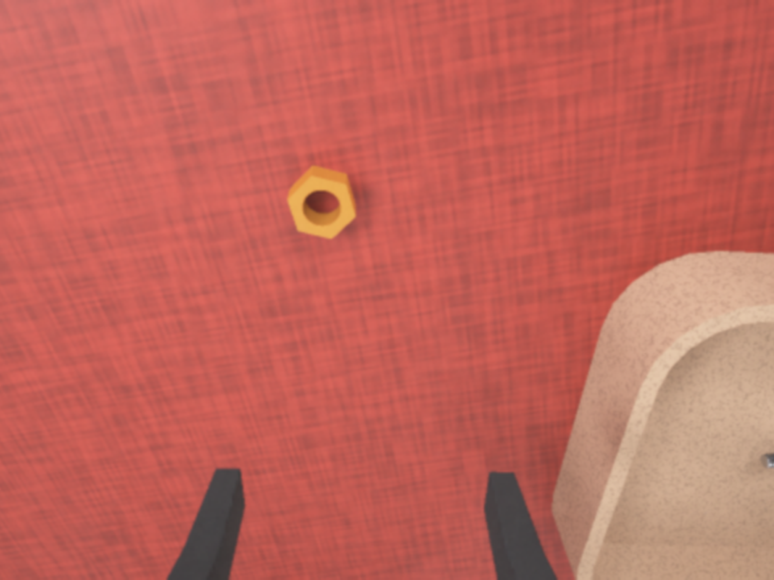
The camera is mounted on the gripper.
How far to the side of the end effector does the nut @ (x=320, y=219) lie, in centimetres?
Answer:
1.6 left
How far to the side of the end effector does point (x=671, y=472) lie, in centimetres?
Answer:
13.1 right
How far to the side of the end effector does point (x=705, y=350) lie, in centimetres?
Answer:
12.8 right
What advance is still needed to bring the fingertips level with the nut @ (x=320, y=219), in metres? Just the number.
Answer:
0.083
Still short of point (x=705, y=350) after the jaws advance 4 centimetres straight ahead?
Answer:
Yes
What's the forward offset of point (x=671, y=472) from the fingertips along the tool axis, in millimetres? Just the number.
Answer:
88
